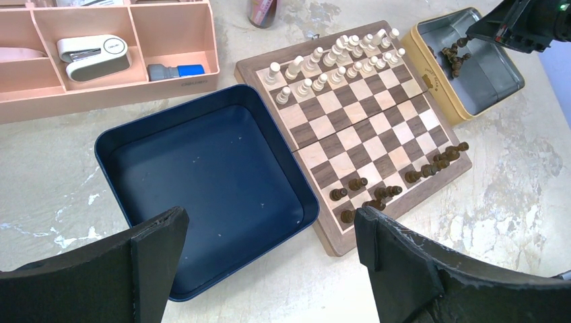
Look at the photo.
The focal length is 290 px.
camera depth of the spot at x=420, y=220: 44 centimetres
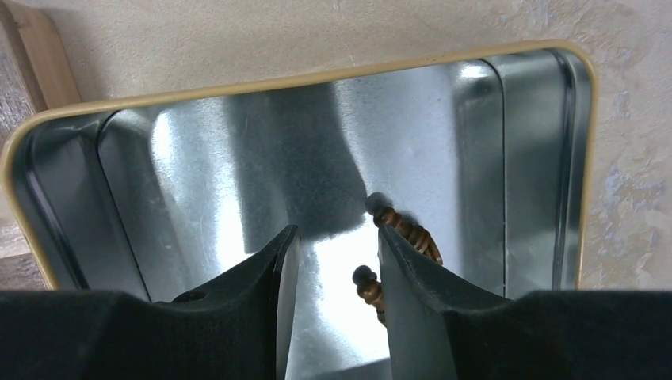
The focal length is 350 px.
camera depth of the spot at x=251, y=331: 7 centimetres
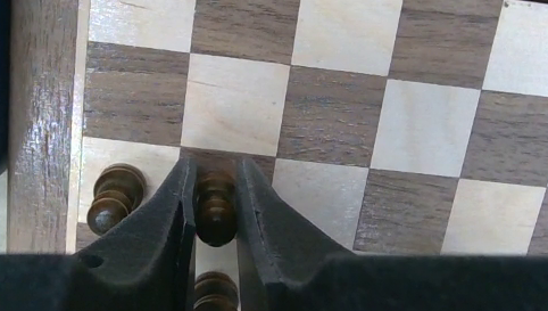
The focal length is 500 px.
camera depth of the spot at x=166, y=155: 15 centimetres
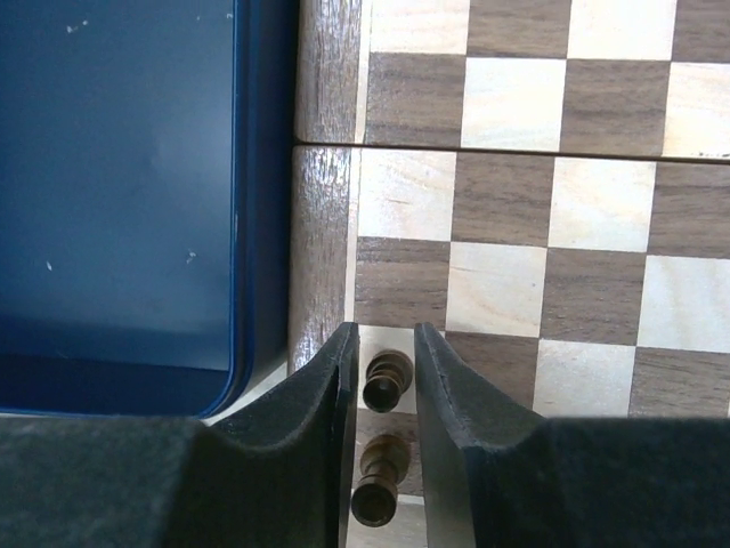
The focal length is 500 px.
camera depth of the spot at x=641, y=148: 15 centimetres
